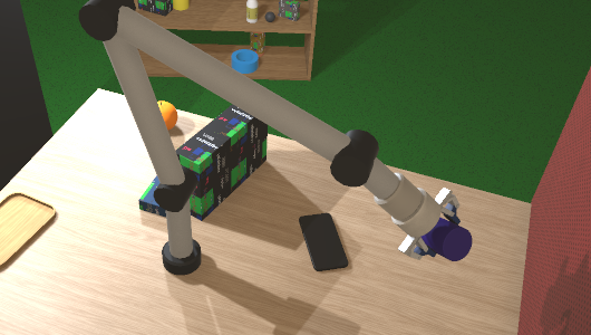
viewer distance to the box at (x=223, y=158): 1.31 metres
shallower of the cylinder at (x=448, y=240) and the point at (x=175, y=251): the cylinder at (x=448, y=240)
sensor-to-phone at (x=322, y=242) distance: 1.31 metres
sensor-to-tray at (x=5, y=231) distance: 1.29 metres
